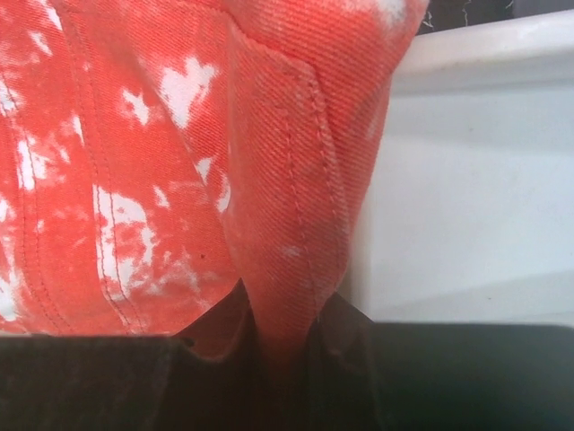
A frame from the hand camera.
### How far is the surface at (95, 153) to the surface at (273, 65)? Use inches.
around 4.5 inches

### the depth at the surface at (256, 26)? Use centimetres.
around 7.6 centimetres

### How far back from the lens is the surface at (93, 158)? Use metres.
around 0.162 metres

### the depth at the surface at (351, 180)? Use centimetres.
around 8.4 centimetres

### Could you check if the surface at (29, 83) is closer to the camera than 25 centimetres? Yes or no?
yes

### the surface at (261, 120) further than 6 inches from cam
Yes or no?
no

